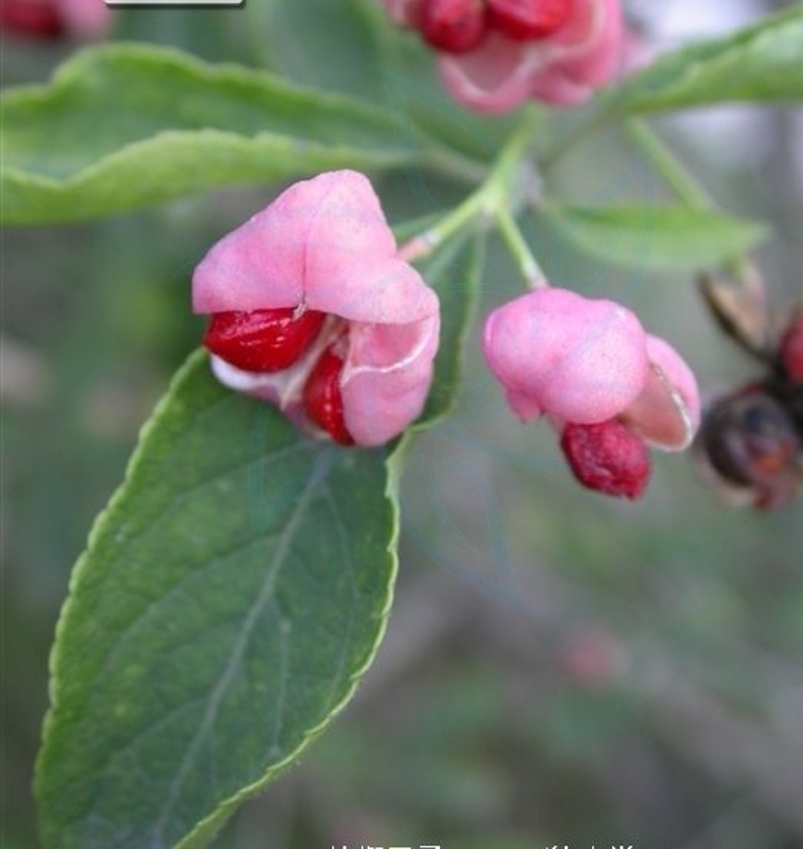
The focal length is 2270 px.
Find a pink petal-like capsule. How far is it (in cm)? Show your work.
Pixel: (340, 285)
Opposite edges: (266, 208), (414, 417)
Size in the image = √((414 - 266)² + (417 - 208)²) = 256 px
Real size ≈ 1.3 cm
Distance from the camera = focal length × real size / size in the image = 2270 × 1.3 / 256 = 11.5 cm
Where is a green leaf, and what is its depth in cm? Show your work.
Pixel: (656, 234)
Opposite edges: (545, 214), (759, 240)
Size in the image = √((759 - 545)² + (240 - 214)²) = 216 px
Real size ≈ 1.3 cm
Distance from the camera = focal length × real size / size in the image = 2270 × 1.3 / 216 = 13.7 cm
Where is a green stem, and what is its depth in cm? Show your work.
Pixel: (686, 191)
Opposite edges: (633, 119), (756, 285)
Size in the image = √((756 - 633)² + (285 - 119)²) = 207 px
Real size ≈ 1.4 cm
Distance from the camera = focal length × real size / size in the image = 2270 × 1.4 / 207 = 15.4 cm
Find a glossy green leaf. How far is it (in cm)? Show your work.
Pixel: (213, 622)
Opposite edges: (102, 848), (296, 432)
Size in the image = √((296 - 102)² + (848 - 432)²) = 459 px
Real size ≈ 2.4 cm
Distance from the camera = focal length × real size / size in the image = 2270 × 2.4 / 459 = 11.9 cm
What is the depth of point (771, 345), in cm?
14.1
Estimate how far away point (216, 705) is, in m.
0.120
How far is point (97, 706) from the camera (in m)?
0.120
